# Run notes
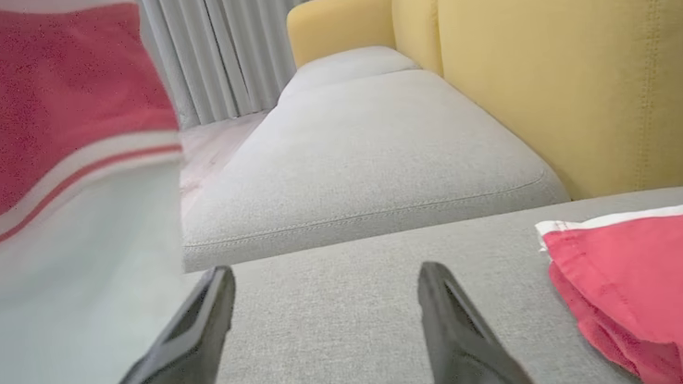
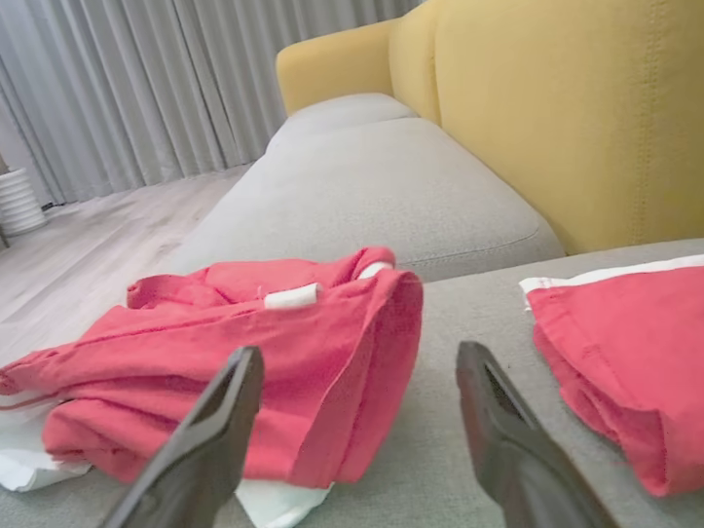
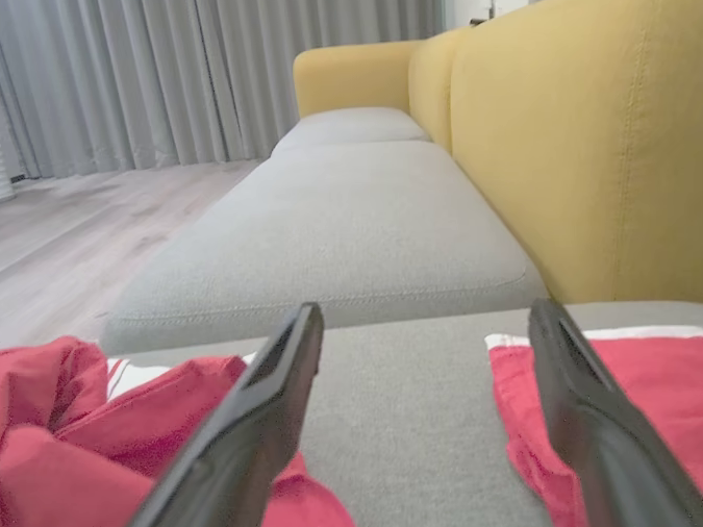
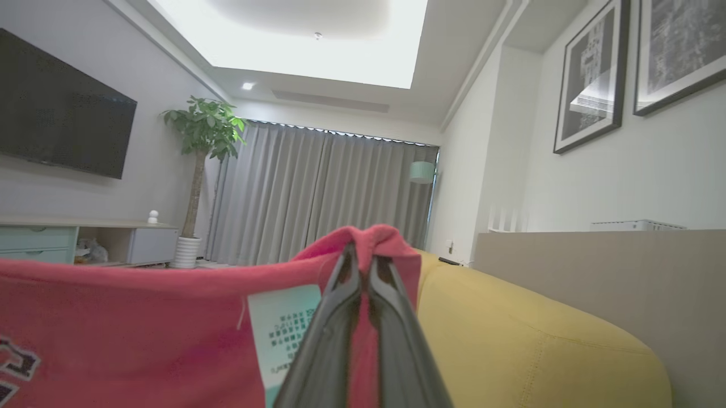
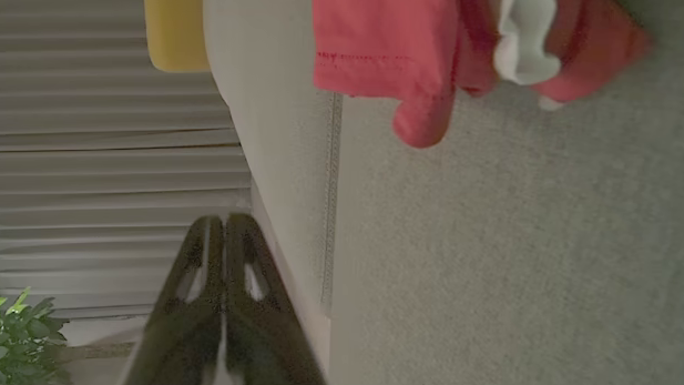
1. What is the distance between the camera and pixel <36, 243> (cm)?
367.4cm
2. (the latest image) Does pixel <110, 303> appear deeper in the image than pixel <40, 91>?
Yes
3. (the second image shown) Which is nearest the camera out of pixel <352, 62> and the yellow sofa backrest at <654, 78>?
The yellow sofa backrest at <654, 78>
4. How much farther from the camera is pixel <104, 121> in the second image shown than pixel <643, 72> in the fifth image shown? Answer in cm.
340.3cm
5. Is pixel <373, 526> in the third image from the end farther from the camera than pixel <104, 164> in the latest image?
No
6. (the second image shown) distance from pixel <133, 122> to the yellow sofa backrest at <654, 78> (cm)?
368.6cm
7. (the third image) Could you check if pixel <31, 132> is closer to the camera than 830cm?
Yes
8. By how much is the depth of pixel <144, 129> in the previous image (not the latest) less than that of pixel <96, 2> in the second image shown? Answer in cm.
66.4cm
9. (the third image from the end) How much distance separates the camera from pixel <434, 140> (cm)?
177.2cm
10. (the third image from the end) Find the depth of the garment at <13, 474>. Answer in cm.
21.8cm
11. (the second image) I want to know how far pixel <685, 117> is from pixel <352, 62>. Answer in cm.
235.6cm
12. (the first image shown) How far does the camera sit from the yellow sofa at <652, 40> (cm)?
49.6cm
